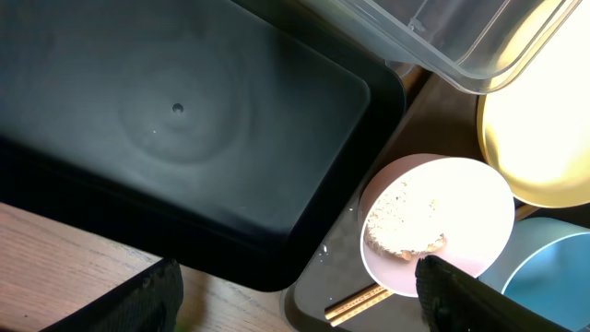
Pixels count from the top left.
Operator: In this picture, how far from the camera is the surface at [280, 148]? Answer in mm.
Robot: 237mm
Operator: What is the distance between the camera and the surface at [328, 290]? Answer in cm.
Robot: 29.0cm
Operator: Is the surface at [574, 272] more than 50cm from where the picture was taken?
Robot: no
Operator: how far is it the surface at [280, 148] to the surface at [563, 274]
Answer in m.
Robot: 0.317m
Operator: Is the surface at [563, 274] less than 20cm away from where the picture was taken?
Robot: no
